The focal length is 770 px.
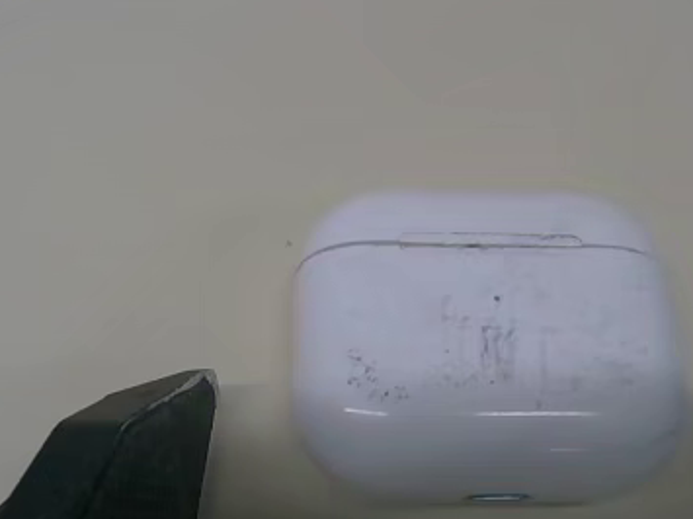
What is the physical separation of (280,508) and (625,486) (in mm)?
45

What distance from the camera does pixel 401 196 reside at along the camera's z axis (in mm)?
111

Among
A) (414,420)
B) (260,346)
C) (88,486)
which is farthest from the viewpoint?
(260,346)

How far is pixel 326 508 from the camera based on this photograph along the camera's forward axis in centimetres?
9.9

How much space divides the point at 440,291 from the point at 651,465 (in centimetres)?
3.4

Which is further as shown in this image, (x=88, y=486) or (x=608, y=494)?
(x=608, y=494)

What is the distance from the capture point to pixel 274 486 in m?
0.101

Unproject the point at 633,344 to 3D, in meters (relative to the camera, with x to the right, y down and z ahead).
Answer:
(0.035, 0.010, 0.090)

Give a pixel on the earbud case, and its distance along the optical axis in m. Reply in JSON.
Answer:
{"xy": [481, 346], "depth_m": 0.090}

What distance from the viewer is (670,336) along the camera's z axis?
0.305 feet

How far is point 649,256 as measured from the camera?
10.1cm

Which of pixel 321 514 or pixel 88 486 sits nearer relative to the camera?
pixel 88 486

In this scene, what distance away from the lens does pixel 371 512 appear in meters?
0.099

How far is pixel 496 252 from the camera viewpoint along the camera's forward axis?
98mm

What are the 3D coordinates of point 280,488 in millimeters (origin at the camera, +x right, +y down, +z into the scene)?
(-9, 30, 100)

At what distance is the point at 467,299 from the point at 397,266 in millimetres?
10

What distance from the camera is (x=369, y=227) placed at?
0.339 ft
